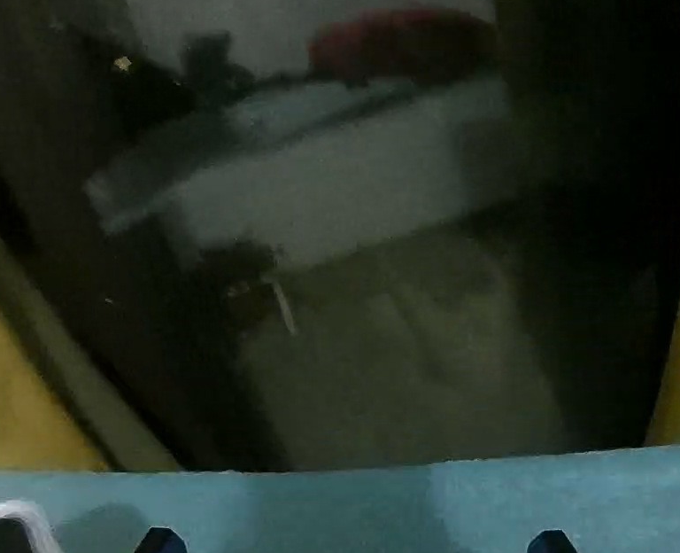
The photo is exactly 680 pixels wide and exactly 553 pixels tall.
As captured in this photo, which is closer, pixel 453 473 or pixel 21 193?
pixel 453 473

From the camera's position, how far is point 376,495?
0.25 meters

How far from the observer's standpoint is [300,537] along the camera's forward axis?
23.7cm

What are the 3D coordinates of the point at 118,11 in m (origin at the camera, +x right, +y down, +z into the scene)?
(-0.239, -0.305, 0.520)

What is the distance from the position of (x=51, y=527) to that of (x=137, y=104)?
456 millimetres

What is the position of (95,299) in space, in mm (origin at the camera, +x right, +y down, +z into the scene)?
(-269, 16, 562)

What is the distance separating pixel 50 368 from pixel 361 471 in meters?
0.36

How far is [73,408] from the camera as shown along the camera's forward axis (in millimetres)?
481

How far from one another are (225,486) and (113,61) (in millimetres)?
484

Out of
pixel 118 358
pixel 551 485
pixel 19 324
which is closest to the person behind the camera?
pixel 551 485

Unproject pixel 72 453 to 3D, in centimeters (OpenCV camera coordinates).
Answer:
(-25.8, 15.6, 45.6)

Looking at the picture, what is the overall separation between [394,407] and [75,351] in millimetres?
436

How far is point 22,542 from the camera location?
0.18 metres

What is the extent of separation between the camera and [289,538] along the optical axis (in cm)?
23.8

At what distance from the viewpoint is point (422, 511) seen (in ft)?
0.75

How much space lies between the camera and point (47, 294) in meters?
0.51

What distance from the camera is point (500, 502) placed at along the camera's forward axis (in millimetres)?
220

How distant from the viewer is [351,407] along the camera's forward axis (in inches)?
29.57

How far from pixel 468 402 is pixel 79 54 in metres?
0.67

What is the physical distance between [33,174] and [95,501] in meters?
0.36

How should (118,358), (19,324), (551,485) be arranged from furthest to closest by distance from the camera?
(118,358)
(19,324)
(551,485)
